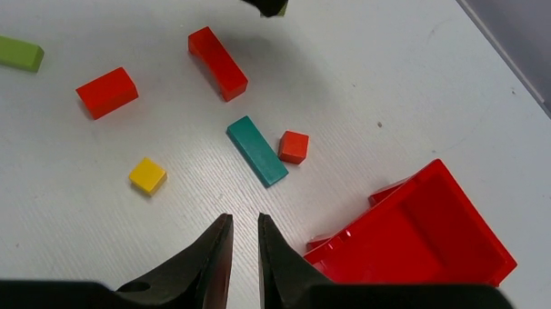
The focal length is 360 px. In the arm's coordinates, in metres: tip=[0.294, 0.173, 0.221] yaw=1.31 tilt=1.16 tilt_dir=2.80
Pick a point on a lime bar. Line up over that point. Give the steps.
Lime bar: at (0, 50)
Going straight down, the gripper lands at: (214, 255)
Error right in the image ≈ -0.216 m
Error up in the image ≈ 0.189 m
Image right, in the arm's axes = (cos(yaw), sin(yaw)) = (cos(1.31), sin(1.31)) = (0.258, 0.966)
Image up, in the arm's axes = (-sin(yaw), cos(yaw)) = (-0.966, 0.258)
Move = error right × image right + error up × image up = -0.216 × (0.258, 0.966) + 0.189 × (-0.966, 0.258) = (-0.238, -0.160) m
Goal = tip + move = (0.294, 0.173) + (-0.238, -0.160) = (0.056, 0.013) m
Distance to move = √((-0.238)² + (-0.160)²) = 0.287 m
Already lined up (within 0.02 m)? 0.287 ≥ 0.02, so no
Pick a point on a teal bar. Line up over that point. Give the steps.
Teal bar: at (243, 132)
Going straight down, the gripper lands at: (214, 255)
Error right in the image ≈ 0.024 m
Error up in the image ≈ 0.124 m
Image right, in the arm's axes = (cos(yaw), sin(yaw)) = (cos(1.31), sin(1.31)) = (0.258, 0.966)
Image up, in the arm's axes = (-sin(yaw), cos(yaw)) = (-0.966, 0.258)
Move = error right × image right + error up × image up = 0.024 × (0.258, 0.966) + 0.124 × (-0.966, 0.258) = (-0.114, 0.055) m
Goal = tip + move = (0.294, 0.173) + (-0.114, 0.055) = (0.180, 0.228) m
Distance to move = √((-0.114)² + 0.055²) = 0.127 m
Already lined up (within 0.02 m)? 0.127 ≥ 0.02, so no
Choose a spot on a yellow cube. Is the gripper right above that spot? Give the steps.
Yellow cube: at (147, 175)
Going straight down, the gripper lands at: (214, 255)
Error right in the image ≈ -0.065 m
Error up in the image ≈ 0.069 m
Image right, in the arm's axes = (cos(yaw), sin(yaw)) = (cos(1.31), sin(1.31)) = (0.258, 0.966)
Image up, in the arm's axes = (-sin(yaw), cos(yaw)) = (-0.966, 0.258)
Move = error right × image right + error up × image up = -0.065 × (0.258, 0.966) + 0.069 × (-0.966, 0.258) = (-0.083, -0.045) m
Goal = tip + move = (0.294, 0.173) + (-0.083, -0.045) = (0.211, 0.128) m
Distance to move = √((-0.083)² + (-0.045)²) = 0.094 m
Lined up (within 0.02 m)? 0.094 ≥ 0.02, so no
